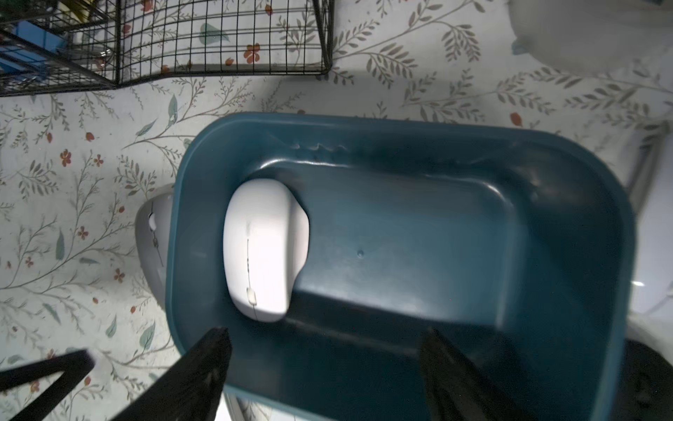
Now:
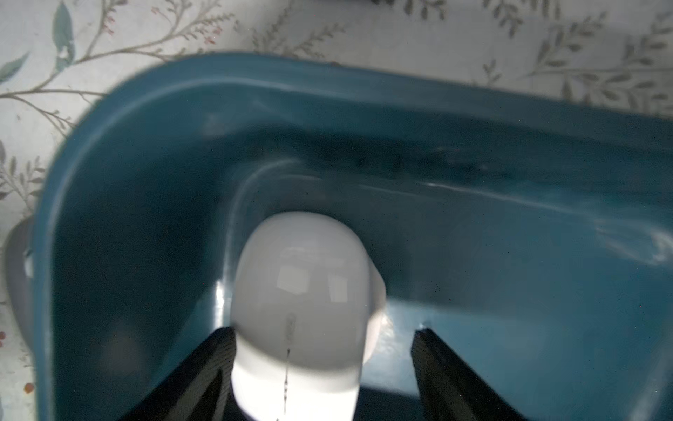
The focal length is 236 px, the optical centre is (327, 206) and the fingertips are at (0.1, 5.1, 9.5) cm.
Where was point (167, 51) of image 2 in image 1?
[220, 112]
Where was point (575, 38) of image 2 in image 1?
[422, 86]
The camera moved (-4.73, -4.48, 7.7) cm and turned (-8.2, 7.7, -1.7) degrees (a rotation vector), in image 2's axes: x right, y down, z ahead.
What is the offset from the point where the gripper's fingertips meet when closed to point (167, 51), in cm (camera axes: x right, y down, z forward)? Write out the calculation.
Same point in image 1: (220, 112)
Lens distortion: small
With the camera's turn undone = (220, 112) rotated by (8.2, -7.7, 1.7) degrees = (173, 56)
Parallax in x = 173 - 167 = 6 px, too small to triangulate
Depth by eye ≈ 10.5 cm
Right of the camera ≈ -7.1 cm
Down from the camera ≈ -6.4 cm
Offset = (right, down, depth) - fingertips = (-7.1, -6.4, 10.5) - (0.1, 5.1, 9.5) = (-7.2, -11.5, 1.0) cm
If I closed now, would that point be between the fingertips? no
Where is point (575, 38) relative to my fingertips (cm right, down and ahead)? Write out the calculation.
Same point in image 1: (422, 86)
Lens distortion: small
With the camera's turn undone = (422, 86) rotated by (8.2, -7.7, 1.7) degrees = (397, 50)
Parallax in x = 397 - 575 = -178 px
Pixels from centre = 397 - 327 = 70 px
Depth = (focal length × move right - pixels from centre × move ahead) / parallax = (236 × (-4.73) - 70 × 7.7) / (-178) = (-1116.28 - 539) / (-178) = -1655.28 / (-178) = 9.3 cm
Right of the camera ≈ 9.9 cm
Down from the camera ≈ -6.2 cm
Offset = (right, down, depth) - fingertips = (9.9, -6.2, 9.3) - (0.1, 5.1, 9.5) = (9.8, -11.3, -0.2) cm
If I closed now, would that point be between the fingertips? no
